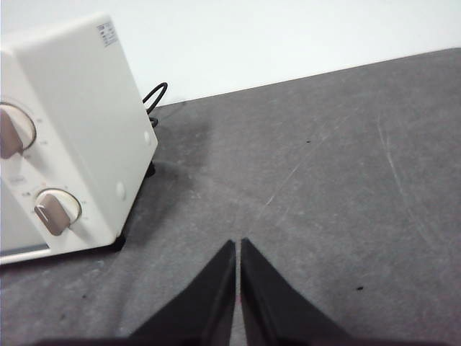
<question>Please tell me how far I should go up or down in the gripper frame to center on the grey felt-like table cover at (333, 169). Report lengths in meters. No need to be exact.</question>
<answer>down 0.06</answer>
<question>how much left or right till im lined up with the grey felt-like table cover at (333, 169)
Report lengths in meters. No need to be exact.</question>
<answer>right 0.11</answer>
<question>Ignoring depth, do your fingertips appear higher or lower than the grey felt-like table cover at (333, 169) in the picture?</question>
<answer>Lower.</answer>
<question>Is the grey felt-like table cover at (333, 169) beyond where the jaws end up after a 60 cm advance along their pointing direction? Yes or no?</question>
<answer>No.</answer>
